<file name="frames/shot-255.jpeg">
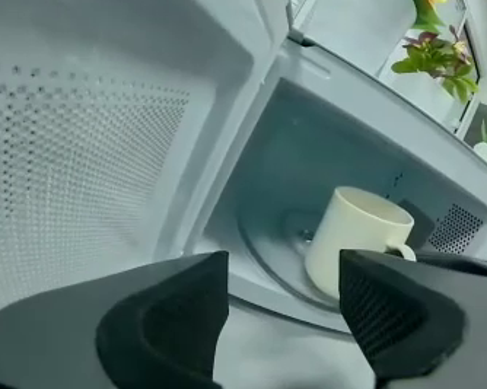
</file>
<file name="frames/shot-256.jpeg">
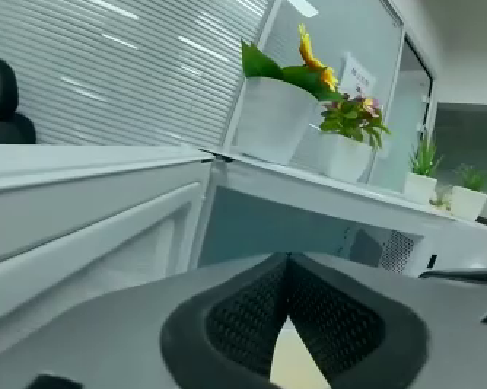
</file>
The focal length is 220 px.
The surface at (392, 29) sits 1089 mm from the camera.
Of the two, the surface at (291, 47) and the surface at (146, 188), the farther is the surface at (291, 47).
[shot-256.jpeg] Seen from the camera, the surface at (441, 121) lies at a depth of 1736 mm.
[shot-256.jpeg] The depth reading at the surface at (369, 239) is 376 mm.
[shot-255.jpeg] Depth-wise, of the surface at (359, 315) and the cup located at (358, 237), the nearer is the surface at (359, 315).
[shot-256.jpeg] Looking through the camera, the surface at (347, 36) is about 943 mm away.
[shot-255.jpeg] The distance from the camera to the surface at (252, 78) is 107 mm.
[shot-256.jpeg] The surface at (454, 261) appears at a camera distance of 226 mm.
